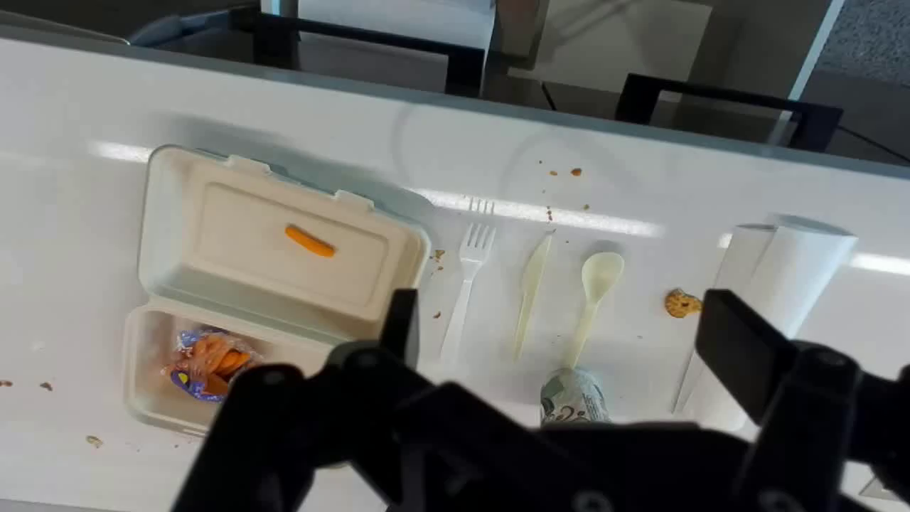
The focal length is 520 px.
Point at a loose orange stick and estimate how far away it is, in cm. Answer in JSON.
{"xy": [310, 242], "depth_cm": 46.0}
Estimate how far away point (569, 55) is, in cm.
117.4
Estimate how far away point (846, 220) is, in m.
0.443
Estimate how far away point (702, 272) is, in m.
0.473
